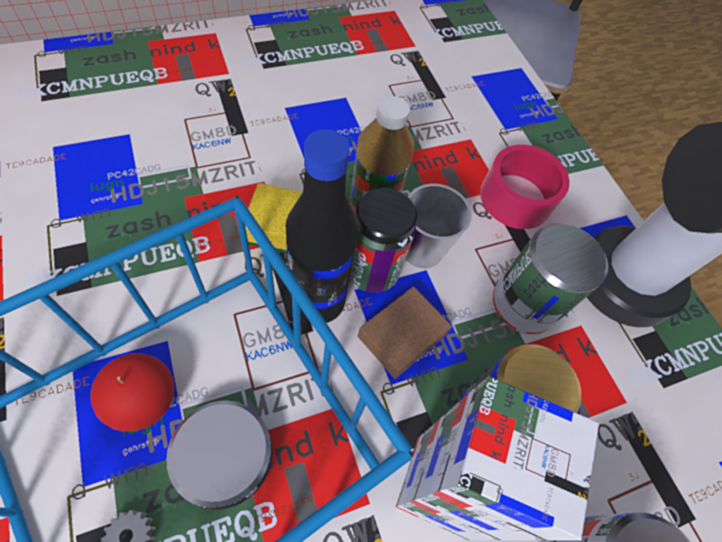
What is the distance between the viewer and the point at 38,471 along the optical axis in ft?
1.360

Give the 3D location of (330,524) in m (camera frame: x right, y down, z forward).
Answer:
(-0.026, 0.218, 0.418)

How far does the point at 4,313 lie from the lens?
342mm

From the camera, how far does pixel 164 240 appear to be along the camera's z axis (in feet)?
1.257

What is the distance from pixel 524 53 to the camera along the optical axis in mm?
1437

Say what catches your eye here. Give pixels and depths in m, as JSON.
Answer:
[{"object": "can", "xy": [550, 278], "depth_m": 0.434}, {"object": "bottle", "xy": [383, 150], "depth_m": 0.471}, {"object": "jar", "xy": [382, 238], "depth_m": 0.435}]

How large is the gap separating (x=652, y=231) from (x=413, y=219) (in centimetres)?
24.0

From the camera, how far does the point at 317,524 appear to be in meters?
0.295

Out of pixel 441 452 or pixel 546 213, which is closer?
pixel 441 452

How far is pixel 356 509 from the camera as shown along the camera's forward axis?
0.425 m

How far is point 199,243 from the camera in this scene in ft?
1.762

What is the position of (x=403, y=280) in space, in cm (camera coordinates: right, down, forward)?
(4.8, 1.1, 54.1)

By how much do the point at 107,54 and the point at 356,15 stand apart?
36.7cm

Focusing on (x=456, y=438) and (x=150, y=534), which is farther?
(x=150, y=534)

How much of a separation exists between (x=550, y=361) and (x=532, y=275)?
9.7 centimetres

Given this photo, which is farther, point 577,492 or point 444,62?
point 444,62

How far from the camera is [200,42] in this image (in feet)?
2.280

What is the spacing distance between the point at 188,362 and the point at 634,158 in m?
1.993
